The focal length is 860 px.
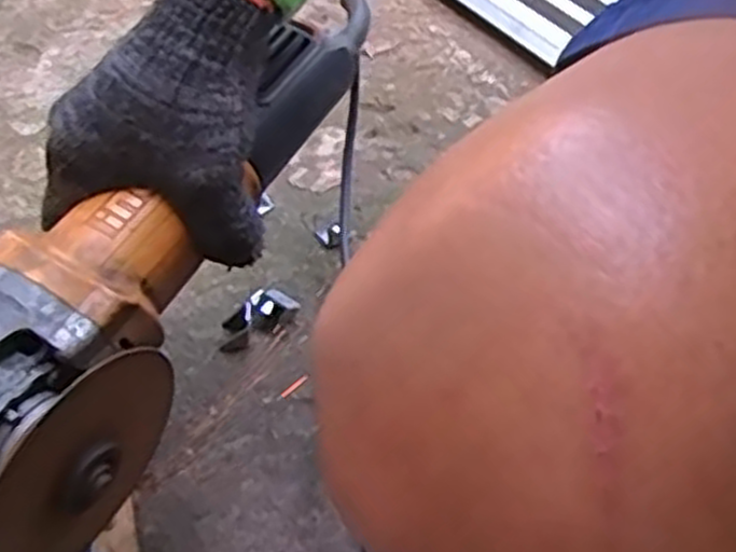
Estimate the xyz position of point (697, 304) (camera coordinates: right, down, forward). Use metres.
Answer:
(0.046, 0.004, 0.119)

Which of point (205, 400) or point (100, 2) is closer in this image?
point (205, 400)

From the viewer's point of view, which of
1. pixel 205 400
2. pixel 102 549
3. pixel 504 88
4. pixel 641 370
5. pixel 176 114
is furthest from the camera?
pixel 504 88

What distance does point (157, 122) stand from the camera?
34.8 centimetres

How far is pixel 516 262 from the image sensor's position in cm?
12.9

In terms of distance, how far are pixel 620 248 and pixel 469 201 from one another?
1.02 inches

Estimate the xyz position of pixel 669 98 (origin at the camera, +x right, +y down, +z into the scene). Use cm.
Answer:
(5.1, -3.0, 14.3)

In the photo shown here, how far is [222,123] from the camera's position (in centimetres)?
34.8

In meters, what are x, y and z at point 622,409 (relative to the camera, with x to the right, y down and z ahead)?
(0.035, 0.018, 0.118)

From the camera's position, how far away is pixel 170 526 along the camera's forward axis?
41.1 cm

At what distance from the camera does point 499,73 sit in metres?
0.744

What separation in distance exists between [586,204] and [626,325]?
20 mm

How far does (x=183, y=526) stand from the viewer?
1.353 ft

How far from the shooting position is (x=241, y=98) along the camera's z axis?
35.4 centimetres

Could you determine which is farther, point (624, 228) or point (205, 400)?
point (205, 400)

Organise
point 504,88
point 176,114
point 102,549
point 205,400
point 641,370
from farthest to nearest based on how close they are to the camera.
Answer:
point 504,88, point 205,400, point 102,549, point 176,114, point 641,370

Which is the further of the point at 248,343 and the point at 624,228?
the point at 248,343

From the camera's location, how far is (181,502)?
41.9 cm

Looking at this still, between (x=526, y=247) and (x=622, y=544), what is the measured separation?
0.144 feet

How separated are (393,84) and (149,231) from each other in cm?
40.4

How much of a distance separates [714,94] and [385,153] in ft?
1.681

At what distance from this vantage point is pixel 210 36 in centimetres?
34.5

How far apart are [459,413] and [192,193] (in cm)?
23.9
